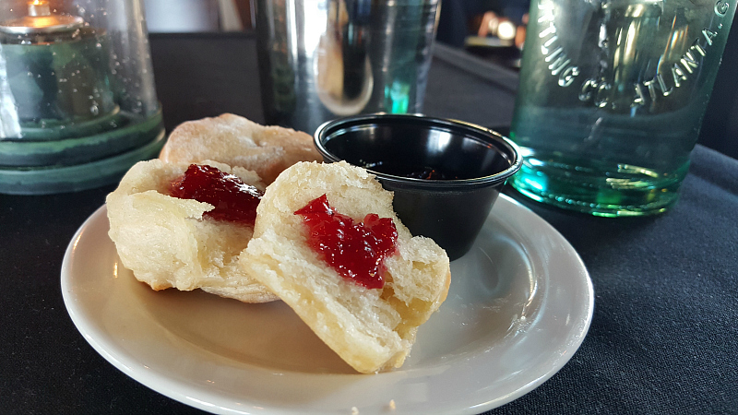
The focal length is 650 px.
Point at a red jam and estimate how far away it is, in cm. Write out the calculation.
Position in the image: (351, 242)
Endpoints: (299, 209), (384, 265)
Apparent size = sqrt((384 - 299)**2 + (265 - 209)**2) = 102 px
Actual size ~ 2.6 cm
Distance from the camera = focal length * actual size / apparent size = 650 * 2.6 / 102 = 16.6 cm
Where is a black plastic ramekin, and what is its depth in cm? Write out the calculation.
Position in the image: (428, 169)
Endpoints: (323, 124), (494, 198)
Apparent size = sqrt((494 - 323)**2 + (198 - 124)**2) = 186 px
Actual size ~ 6.3 cm
Distance from the camera = focal length * actual size / apparent size = 650 * 6.3 / 186 = 22.0 cm
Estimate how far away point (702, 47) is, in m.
0.224
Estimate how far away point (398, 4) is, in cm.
25.6
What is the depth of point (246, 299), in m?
0.175
